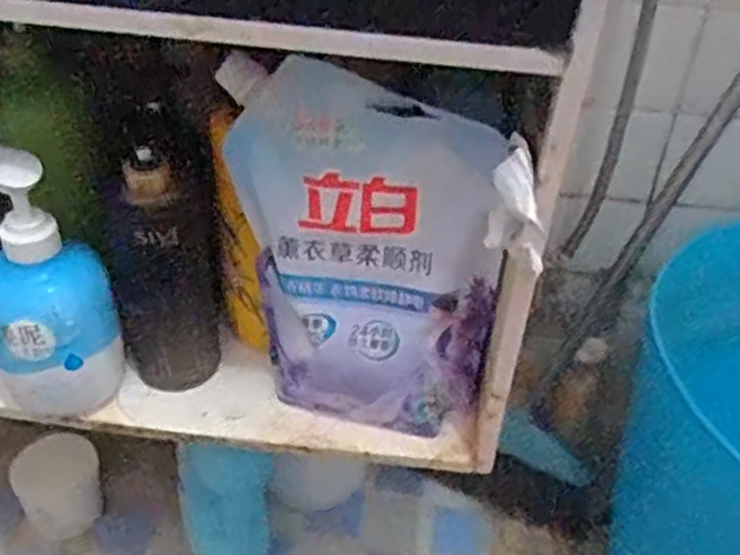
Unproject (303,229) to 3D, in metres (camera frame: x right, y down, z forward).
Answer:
(-0.043, -0.031, 0.502)

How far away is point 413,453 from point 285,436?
0.10m

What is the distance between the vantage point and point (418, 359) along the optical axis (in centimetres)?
52.8

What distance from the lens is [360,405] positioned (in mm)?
564

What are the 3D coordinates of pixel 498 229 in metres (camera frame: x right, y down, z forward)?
(0.069, -0.026, 0.428)

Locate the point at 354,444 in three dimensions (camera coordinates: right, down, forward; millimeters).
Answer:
(-12, 120, 564)

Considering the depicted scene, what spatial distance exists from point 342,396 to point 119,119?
9.69 inches

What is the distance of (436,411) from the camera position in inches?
21.71

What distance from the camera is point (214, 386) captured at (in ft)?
1.97

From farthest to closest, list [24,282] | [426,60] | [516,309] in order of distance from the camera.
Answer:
[24,282], [516,309], [426,60]

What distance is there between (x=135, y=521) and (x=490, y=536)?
0.41 meters

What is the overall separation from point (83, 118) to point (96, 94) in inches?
0.72

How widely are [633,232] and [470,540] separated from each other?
40.4 cm

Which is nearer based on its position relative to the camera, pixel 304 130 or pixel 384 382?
pixel 304 130

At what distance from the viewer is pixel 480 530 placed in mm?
919

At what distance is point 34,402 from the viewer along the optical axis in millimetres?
551

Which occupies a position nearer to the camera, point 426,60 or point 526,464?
point 426,60

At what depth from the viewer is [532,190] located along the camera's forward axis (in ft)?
1.31

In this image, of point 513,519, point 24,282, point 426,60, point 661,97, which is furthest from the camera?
point 513,519

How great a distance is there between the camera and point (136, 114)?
53.4 cm

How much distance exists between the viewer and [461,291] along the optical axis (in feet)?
1.66

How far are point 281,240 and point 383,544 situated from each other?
0.53 meters

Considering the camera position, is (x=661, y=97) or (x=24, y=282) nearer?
(x=24, y=282)
